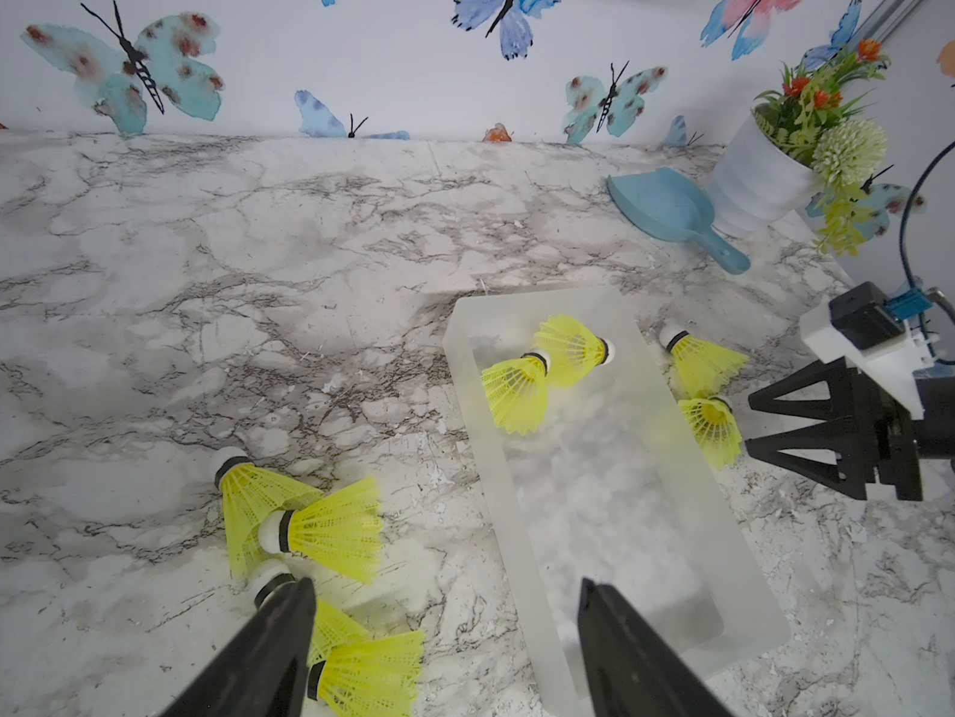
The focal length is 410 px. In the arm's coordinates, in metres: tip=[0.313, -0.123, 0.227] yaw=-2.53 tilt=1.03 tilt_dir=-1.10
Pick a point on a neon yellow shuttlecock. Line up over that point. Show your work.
Neon yellow shuttlecock: at (577, 350)
Going straight down, the gripper lands at: (373, 621)
Offset right in the image ~ 0.161 m
Offset up in the image ~ 0.195 m
Image right, in the arm's axes = (cos(yaw), sin(yaw)) = (cos(-2.53), sin(-2.53)) = (-0.819, -0.574)
Image up, in the arm's axes = (-sin(yaw), cos(yaw)) = (0.574, -0.819)
Move = offset right * image right + offset up * image up = 0.161 * (-0.819, -0.574) + 0.195 * (0.574, -0.819) = (-0.020, -0.252) m
New position = tip + move = (0.313, -0.123) + (-0.020, -0.252) = (0.293, -0.375) m
Length of the move = sqrt((-0.020)**2 + (-0.252)**2) = 0.253 m
Lined up before the move (within 0.02 m)? 0.253 >= 0.02, so no
